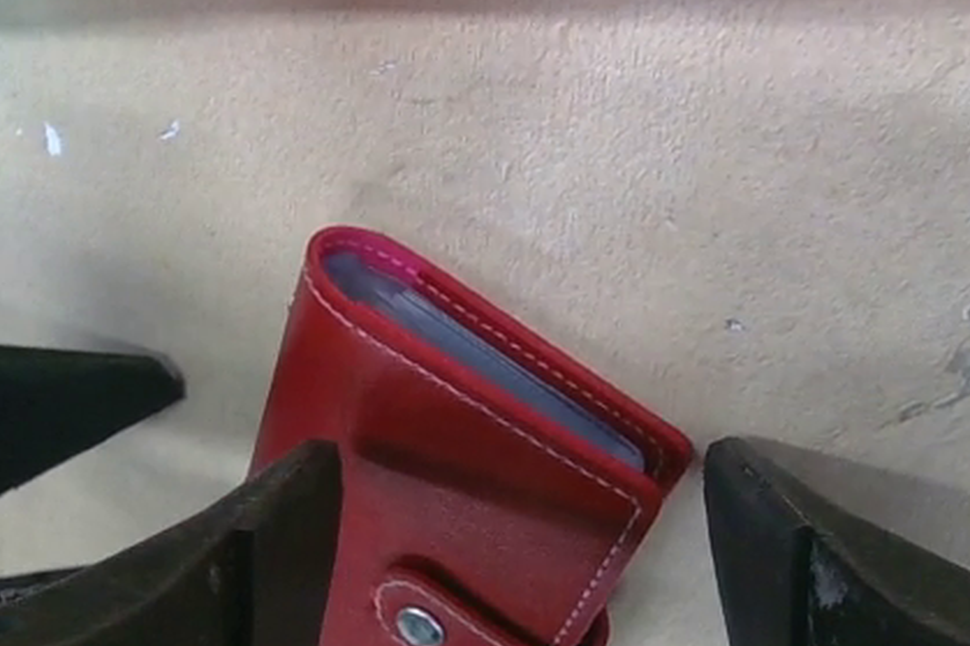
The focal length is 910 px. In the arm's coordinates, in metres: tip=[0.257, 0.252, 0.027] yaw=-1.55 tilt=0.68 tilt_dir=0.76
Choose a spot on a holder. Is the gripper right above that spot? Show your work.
Holder: at (468, 508)
Where the gripper would land: (522, 456)
Gap right in the image ≈ -0.008 m
Gap up in the image ≈ -0.010 m
Image right, in the arm's axes = (cos(yaw), sin(yaw)) = (cos(-1.55), sin(-1.55)) = (0.021, -1.000)
Image up, in the arm's axes = (-sin(yaw), cos(yaw)) = (1.000, 0.021)
Move = gap right × image right + gap up × image up = -0.008 × (0.021, -1.000) + (-0.010) × (1.000, 0.021) = (-0.010, 0.008) m
New position = tip + move = (0.257, 0.252) + (-0.010, 0.008) = (0.247, 0.260) m
Distance to move = √((-0.010)² + 0.008²) = 0.013 m
Lined up (within 0.02 m)? 0.013 < 0.02, so yes
